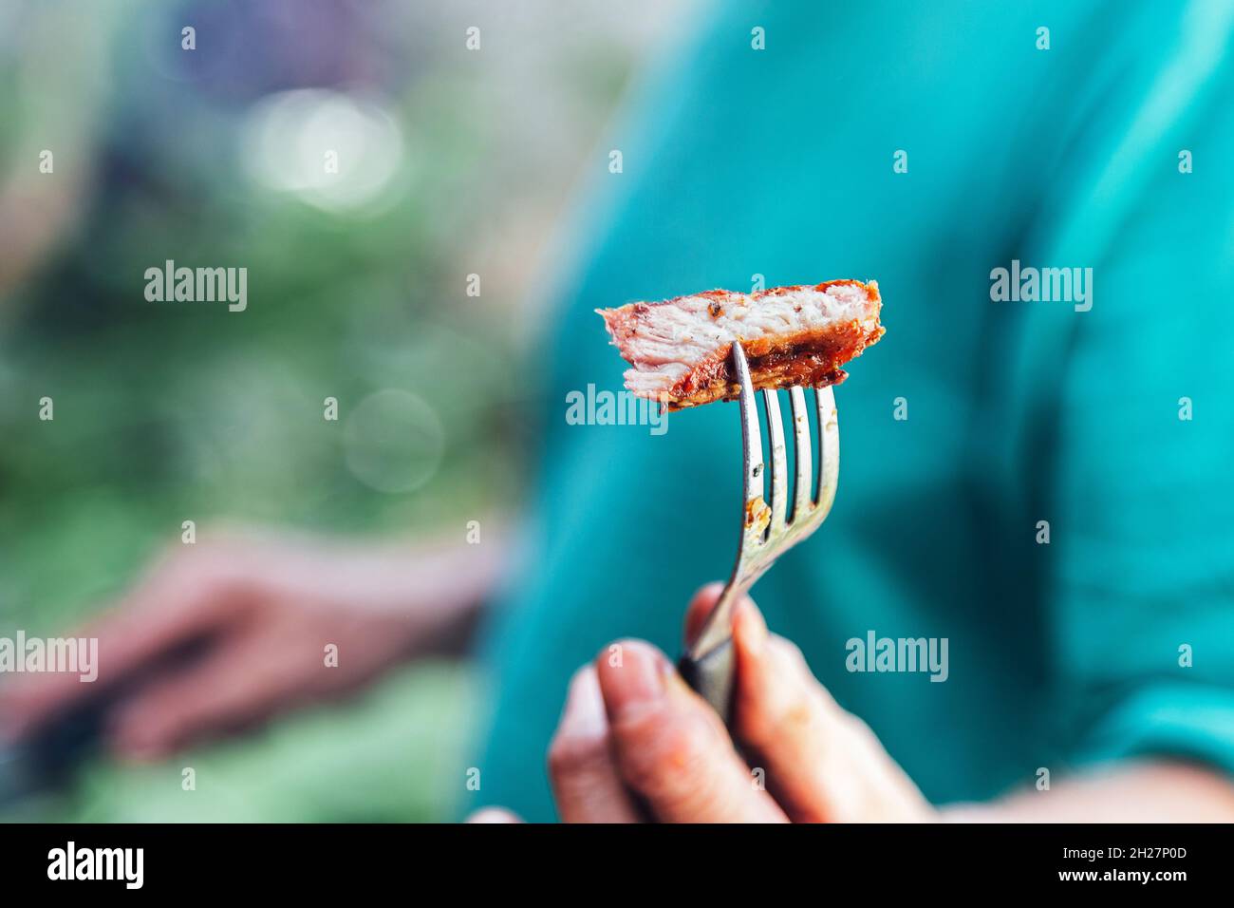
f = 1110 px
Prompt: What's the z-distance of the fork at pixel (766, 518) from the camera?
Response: Roughly 23.3 cm.

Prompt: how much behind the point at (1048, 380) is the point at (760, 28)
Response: Roughly 7.4 cm.

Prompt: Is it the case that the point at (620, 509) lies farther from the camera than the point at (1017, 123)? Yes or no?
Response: Yes.

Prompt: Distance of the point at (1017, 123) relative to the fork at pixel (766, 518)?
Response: Roughly 12.2 cm.

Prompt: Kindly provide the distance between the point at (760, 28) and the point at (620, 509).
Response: Roughly 15.1 cm.

